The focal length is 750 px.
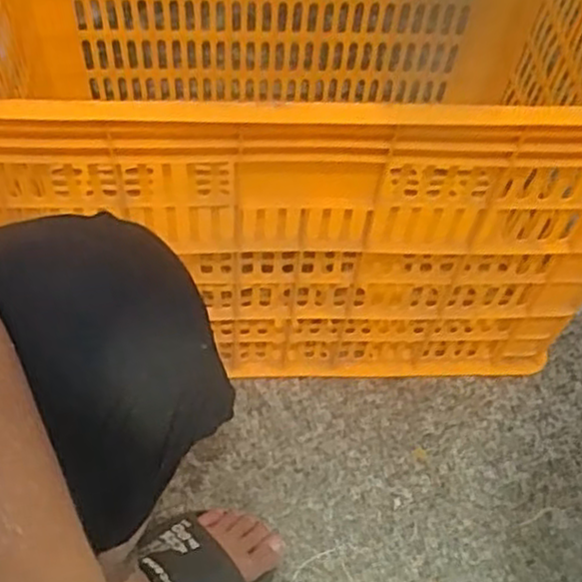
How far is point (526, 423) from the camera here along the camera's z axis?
0.91 m

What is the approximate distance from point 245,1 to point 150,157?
1.677ft

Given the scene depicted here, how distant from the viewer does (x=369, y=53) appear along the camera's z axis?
3.675ft

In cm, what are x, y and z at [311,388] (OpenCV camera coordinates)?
(2.5, 12.2, 91.0)

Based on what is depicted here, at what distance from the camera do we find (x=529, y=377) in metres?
0.94

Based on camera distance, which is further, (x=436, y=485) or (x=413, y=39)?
(x=413, y=39)

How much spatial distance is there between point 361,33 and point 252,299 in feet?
1.60

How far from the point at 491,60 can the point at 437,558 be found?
68.8 cm

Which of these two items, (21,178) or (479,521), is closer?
(21,178)

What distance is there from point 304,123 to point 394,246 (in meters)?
0.19

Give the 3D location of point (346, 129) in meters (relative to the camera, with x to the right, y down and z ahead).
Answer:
(0.042, -0.119, 0.596)

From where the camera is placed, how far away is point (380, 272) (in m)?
0.77

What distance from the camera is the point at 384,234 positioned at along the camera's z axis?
28.10 inches

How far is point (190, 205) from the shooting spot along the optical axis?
666mm

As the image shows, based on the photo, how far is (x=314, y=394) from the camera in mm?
905

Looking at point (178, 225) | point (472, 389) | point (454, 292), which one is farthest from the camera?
point (472, 389)

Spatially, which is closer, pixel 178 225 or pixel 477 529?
pixel 178 225

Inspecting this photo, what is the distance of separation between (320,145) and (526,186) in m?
0.19

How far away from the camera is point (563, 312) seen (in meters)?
0.84

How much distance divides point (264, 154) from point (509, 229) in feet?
0.82

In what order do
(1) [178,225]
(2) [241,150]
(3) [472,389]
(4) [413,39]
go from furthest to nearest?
(4) [413,39], (3) [472,389], (1) [178,225], (2) [241,150]

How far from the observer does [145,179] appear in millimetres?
633

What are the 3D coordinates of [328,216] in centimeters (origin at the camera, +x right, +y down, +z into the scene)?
(3.3, -6.4, 69.2)
